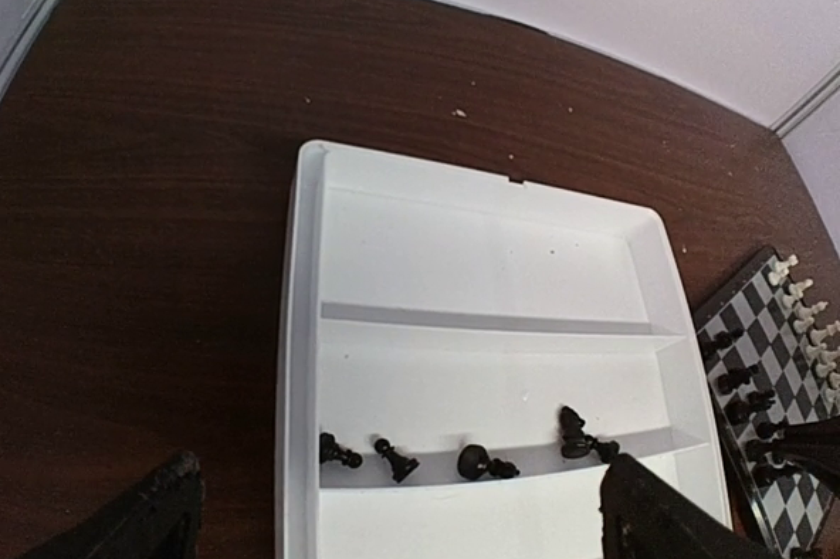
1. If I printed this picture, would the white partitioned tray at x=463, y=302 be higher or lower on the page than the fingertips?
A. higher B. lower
A
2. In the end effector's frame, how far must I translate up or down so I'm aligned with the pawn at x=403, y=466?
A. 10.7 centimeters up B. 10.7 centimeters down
B
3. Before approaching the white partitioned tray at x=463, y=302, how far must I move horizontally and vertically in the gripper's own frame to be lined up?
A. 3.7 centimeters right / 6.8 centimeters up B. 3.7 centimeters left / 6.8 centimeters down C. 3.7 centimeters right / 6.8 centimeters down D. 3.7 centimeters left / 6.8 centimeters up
C
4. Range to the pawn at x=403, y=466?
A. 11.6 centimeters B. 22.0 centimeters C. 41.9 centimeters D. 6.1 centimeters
B
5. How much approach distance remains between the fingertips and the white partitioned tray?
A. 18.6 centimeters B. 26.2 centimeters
A
